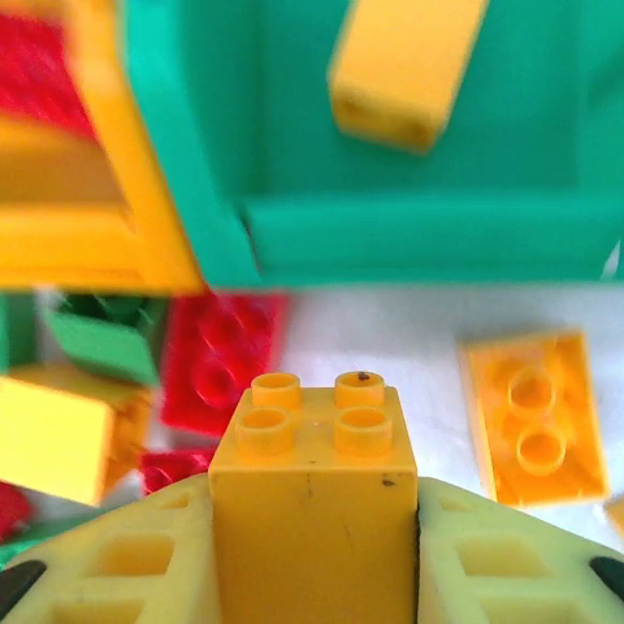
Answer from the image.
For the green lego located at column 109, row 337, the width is 1.3 inches.
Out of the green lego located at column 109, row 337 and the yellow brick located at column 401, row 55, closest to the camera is the yellow brick.
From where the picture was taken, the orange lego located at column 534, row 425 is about 5.7 inches away.
